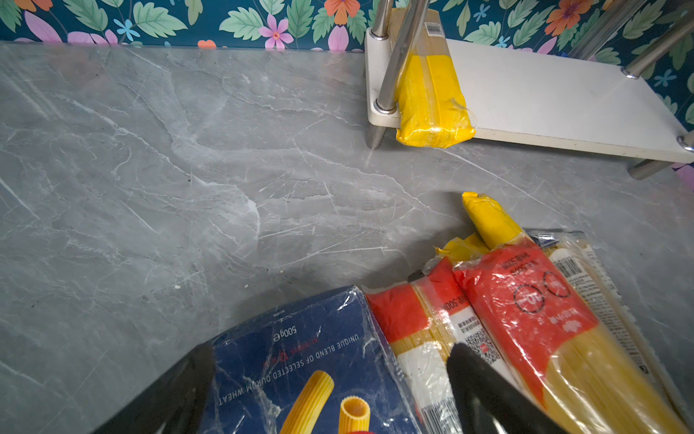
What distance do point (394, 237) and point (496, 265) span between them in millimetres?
118

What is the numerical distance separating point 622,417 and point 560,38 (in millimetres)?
726

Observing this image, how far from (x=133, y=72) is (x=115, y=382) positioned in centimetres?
41.3

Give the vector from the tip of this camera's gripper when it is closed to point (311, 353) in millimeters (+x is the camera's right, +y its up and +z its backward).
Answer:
(-19, -46, -89)

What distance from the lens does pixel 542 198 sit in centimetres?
37.0

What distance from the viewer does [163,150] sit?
12.84 inches

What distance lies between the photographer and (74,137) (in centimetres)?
32.0

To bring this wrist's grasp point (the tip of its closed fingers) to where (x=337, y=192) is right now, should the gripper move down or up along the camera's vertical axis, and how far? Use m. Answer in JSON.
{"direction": "up", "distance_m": 0.083}

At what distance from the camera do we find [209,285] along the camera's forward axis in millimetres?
259

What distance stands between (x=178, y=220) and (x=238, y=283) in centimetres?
10.4

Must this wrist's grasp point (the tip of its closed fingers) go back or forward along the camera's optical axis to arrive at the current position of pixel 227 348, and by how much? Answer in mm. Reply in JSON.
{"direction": "forward", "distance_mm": 83}

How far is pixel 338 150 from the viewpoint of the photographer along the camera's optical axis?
0.36m

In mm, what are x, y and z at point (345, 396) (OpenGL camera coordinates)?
(7, -120, -174)

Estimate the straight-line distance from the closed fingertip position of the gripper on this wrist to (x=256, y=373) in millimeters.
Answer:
113

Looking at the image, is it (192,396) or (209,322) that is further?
(209,322)

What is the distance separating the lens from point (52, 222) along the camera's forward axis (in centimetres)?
26.8

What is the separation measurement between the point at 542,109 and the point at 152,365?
557mm

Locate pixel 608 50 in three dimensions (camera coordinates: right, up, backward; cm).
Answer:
(62.4, 35.7, -55.3)

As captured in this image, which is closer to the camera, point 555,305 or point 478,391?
point 478,391

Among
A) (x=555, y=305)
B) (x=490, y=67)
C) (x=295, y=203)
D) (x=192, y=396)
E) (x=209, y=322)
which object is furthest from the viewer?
(x=490, y=67)

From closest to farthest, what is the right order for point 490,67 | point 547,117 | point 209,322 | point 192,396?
point 192,396
point 209,322
point 547,117
point 490,67

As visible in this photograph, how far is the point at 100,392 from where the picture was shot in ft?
0.69

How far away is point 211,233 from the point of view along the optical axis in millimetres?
284

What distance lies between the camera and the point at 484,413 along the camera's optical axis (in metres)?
0.08

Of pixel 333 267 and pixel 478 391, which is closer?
pixel 478 391

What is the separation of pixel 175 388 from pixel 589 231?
1.656 feet

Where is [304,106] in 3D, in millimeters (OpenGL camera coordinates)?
(-50, 170, -395)
